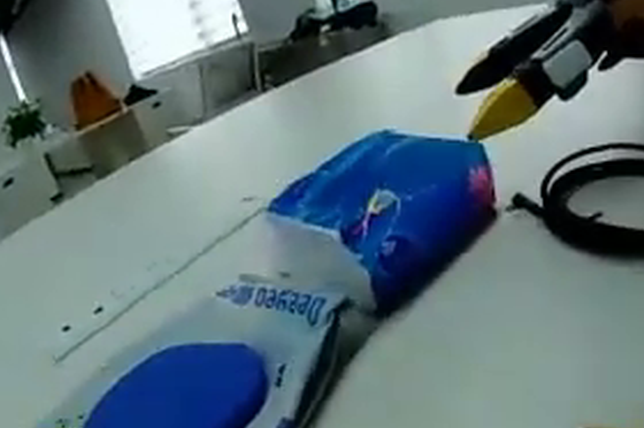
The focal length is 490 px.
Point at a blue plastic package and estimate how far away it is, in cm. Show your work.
Pixel: (403, 201)
Opposite edges: (346, 150), (451, 256)
Size in the image = √((451 − 346)² + (256 − 150)²) = 149 px
Actual size ≈ 9.5 cm
Distance from the camera = focal length × actual size ÷ size in the image = 490 × 9.5 ÷ 149 = 31.2 cm
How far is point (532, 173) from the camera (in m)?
0.37
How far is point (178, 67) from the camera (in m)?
3.42
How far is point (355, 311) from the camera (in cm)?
27.7
